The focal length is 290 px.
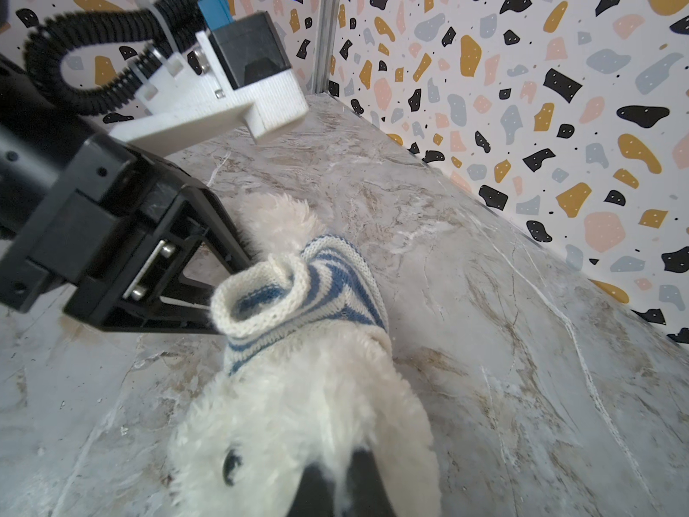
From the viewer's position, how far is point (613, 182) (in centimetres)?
44.5

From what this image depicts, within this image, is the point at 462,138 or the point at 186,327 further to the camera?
the point at 462,138

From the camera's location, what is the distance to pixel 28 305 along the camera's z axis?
0.334 feet

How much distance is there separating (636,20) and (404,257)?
40.6cm

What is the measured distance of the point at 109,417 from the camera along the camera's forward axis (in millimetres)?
238

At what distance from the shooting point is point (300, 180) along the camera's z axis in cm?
49.3

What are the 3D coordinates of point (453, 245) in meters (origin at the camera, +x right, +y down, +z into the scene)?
(0.171, -0.019, 0.464)

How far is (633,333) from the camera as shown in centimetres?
42.0

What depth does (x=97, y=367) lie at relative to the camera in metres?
0.259

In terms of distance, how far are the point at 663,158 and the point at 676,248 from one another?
121 millimetres

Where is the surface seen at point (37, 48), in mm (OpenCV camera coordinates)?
(-122, -78, 113)

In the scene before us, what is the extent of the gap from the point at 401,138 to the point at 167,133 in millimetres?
622

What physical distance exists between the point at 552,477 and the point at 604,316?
0.264m

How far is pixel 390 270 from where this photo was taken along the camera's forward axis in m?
0.404

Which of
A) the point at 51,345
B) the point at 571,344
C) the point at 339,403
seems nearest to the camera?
the point at 339,403

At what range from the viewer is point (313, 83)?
0.773 meters

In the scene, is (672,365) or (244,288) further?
(672,365)

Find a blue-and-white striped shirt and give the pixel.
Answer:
(318, 287)
